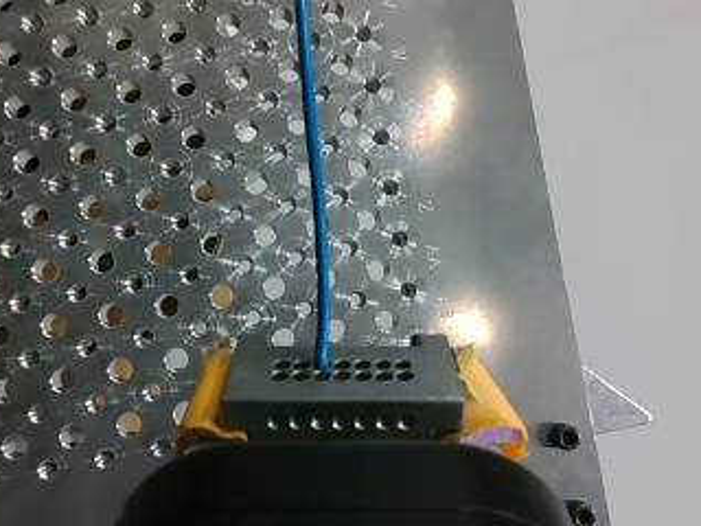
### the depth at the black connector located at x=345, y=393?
0.11m

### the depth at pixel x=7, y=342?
0.23m

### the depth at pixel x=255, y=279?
0.25m

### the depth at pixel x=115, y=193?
0.24m

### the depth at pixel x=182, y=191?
0.24m

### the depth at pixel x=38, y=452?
0.23m

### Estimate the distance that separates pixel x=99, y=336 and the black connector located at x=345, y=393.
0.16m

